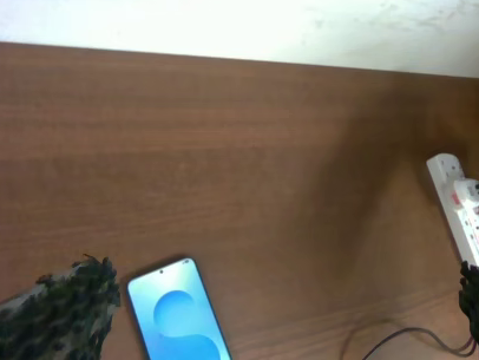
The phone lies to the gripper's left.
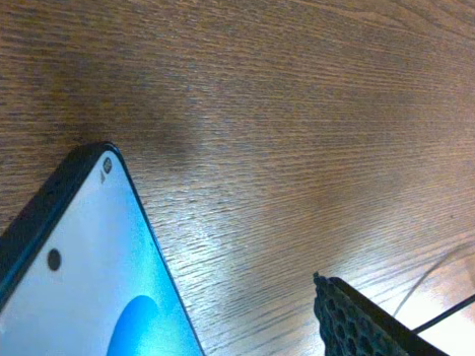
The phone lies to the gripper's left.
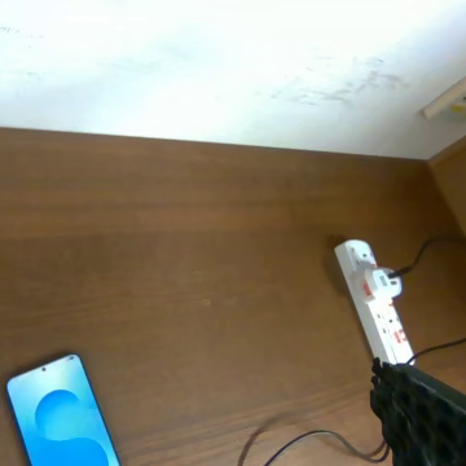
The phone lies to the gripper's left.
